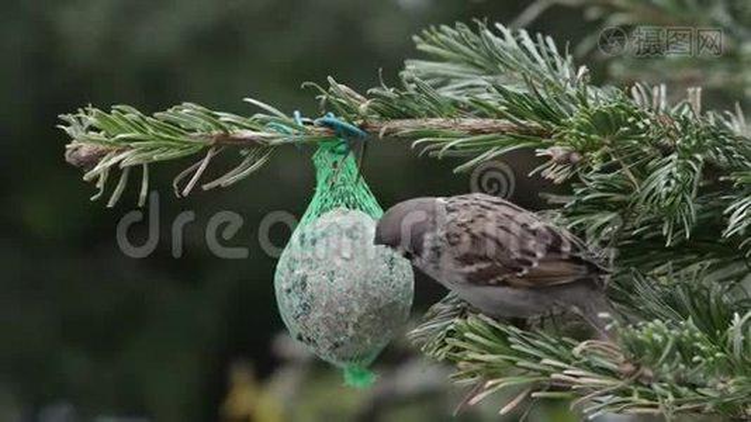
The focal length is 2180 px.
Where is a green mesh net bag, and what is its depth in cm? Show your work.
Location: (342, 273)
Endpoints: (331, 144), (353, 386)
Size in the image = √((353 − 331)² + (386 − 144)²) = 243 px
Actual size ≈ 11.8 cm
Depth = focal length × actual size ÷ size in the image = 2180 × 11.8 ÷ 243 = 105.9 cm
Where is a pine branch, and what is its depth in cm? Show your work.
Location: (217, 138)
Endpoints: (69, 146), (537, 130)
Size in the image = √((537 − 69)² + (146 − 130)²) = 468 px
Actual size ≈ 19.8 cm
Depth = focal length × actual size ÷ size in the image = 2180 × 19.8 ÷ 468 = 92.2 cm
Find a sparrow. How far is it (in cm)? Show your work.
Location: (498, 258)
Endpoints: (383, 215), (608, 303)
Size in the image = √((608 − 383)² + (303 − 215)²) = 242 px
Actual size ≈ 10.8 cm
Depth = focal length × actual size ÷ size in the image = 2180 × 10.8 ÷ 242 = 97.3 cm
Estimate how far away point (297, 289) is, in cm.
106.6
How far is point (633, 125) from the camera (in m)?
0.88
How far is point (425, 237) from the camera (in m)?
1.02
